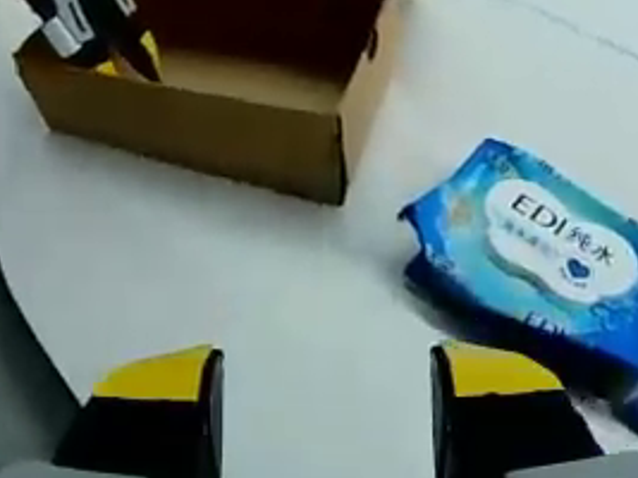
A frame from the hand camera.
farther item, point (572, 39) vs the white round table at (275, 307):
point (572, 39)
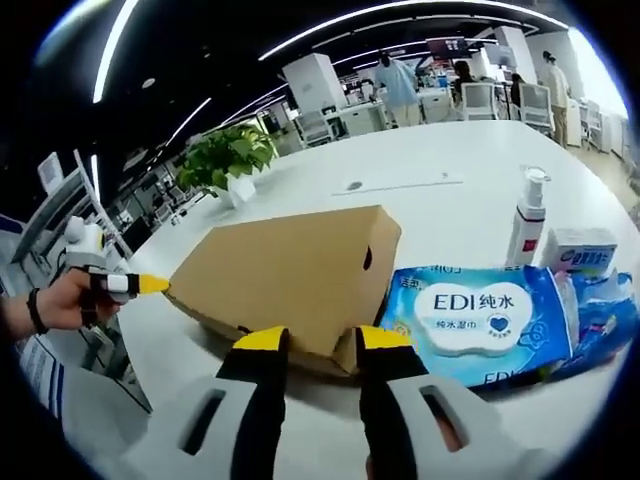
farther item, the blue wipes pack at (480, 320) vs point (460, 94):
point (460, 94)
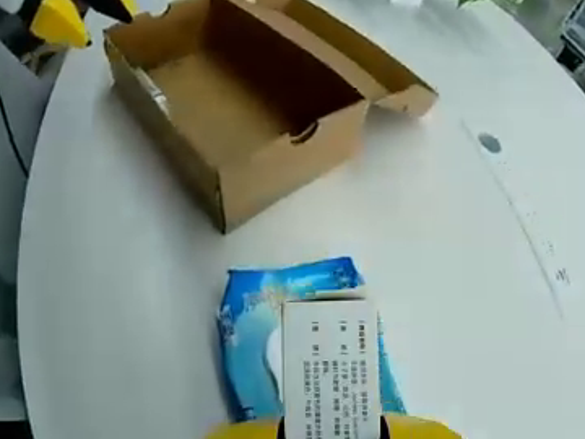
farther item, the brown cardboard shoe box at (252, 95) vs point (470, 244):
the brown cardboard shoe box at (252, 95)
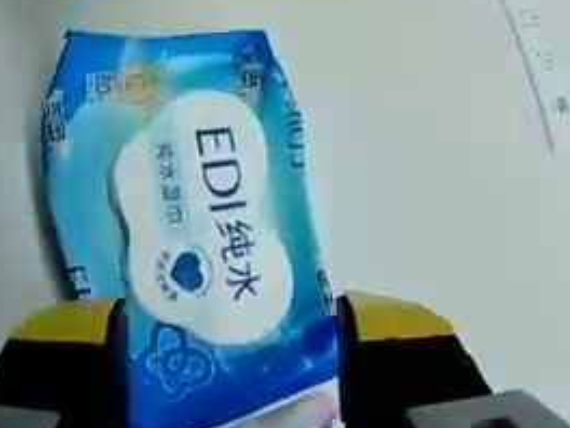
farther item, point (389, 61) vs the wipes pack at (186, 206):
point (389, 61)
